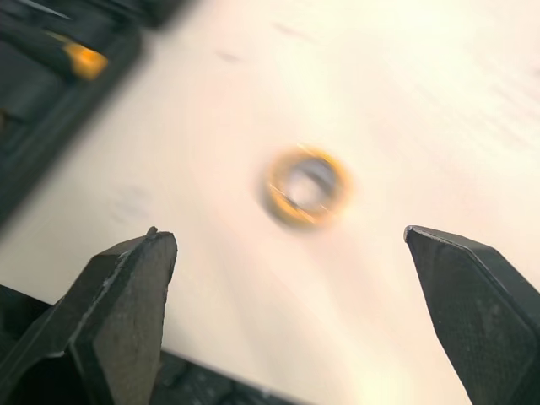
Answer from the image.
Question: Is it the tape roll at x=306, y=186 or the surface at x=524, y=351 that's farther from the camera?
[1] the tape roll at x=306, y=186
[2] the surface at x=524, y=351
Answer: [1]

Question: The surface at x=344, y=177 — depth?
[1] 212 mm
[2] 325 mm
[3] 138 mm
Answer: [1]

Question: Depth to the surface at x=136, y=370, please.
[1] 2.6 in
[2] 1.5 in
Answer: [1]

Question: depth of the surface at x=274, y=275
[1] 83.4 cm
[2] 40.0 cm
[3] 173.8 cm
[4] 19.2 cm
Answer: [4]

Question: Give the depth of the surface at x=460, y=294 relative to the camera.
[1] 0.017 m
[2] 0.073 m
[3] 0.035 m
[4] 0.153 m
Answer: [2]

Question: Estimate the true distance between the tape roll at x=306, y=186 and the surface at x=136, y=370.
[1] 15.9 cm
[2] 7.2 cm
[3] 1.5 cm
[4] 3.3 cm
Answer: [1]

